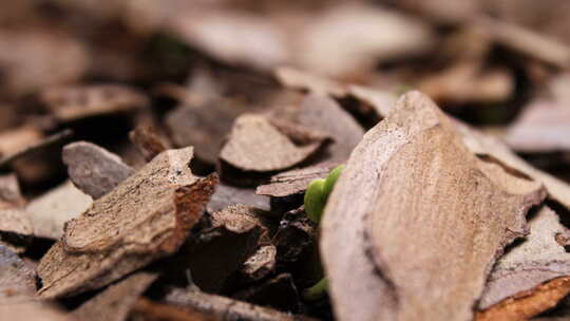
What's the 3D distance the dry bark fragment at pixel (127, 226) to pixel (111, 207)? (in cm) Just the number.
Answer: 1.3
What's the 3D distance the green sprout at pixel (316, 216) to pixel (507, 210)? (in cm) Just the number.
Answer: 4.6
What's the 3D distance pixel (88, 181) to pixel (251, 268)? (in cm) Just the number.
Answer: 4.9
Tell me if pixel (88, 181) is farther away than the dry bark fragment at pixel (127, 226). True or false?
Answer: true
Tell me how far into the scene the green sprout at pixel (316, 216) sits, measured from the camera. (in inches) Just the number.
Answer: 7.1
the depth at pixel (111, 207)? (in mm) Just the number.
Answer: 187
